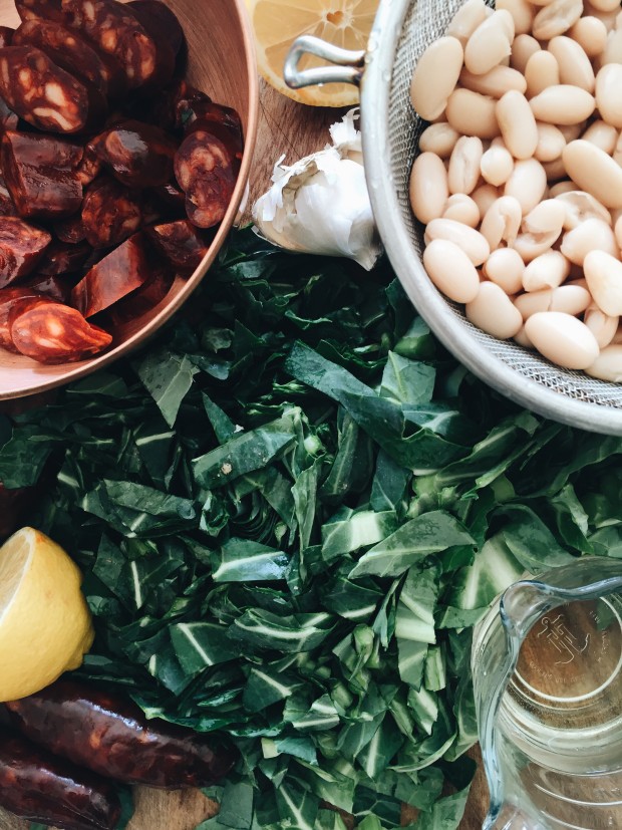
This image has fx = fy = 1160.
Input: Before I do anything, I need to know how wide the white bean at (435, 76) is. Reply in plain English.
Output: Somewhere near 0.6 in.
Input: Before I do anything, I need to know how wide the chorizo slice with white fat fleck at (56, 333) is. Reply in plain English.
Output: Somewhere near 0.9 in.
Input: Before I do anything, I need to know how wide the garlic bulb is. Reply in plain English.
Output: Somewhere near 1.7 in.
Input: Before I do anything, I need to know how wide the dark red sausage at (119, 738) is. Reply in plain English.
Output: Somewhere near 1.3 in.
Input: Estimate how far from the lens the white bean at (435, 76) is. Reply in plain English.
Output: I'd say 16.5 in.
